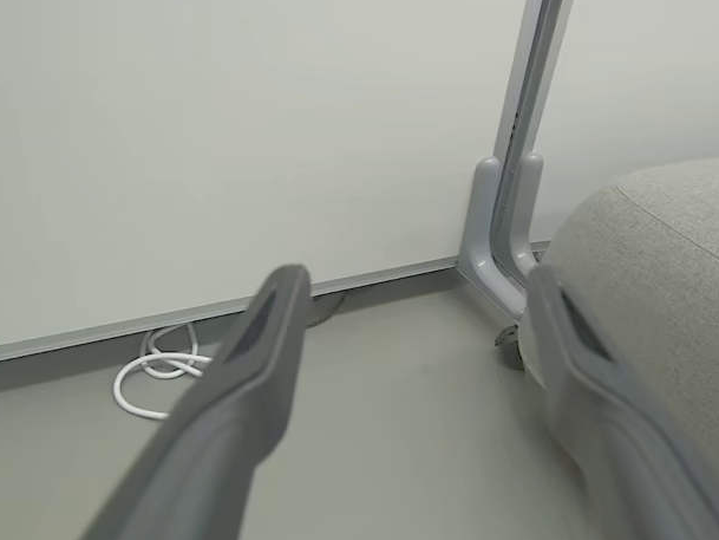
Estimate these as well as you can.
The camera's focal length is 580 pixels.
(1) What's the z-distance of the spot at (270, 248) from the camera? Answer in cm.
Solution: Its depth is about 72.8cm.
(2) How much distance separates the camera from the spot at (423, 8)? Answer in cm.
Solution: About 62.8cm from the camera.
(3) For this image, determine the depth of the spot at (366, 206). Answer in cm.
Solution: Maybe 75.0cm.
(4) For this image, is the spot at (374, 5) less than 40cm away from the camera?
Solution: No
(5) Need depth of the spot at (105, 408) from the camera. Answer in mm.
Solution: Close to 701mm.
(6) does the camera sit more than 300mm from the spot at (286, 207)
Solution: Yes
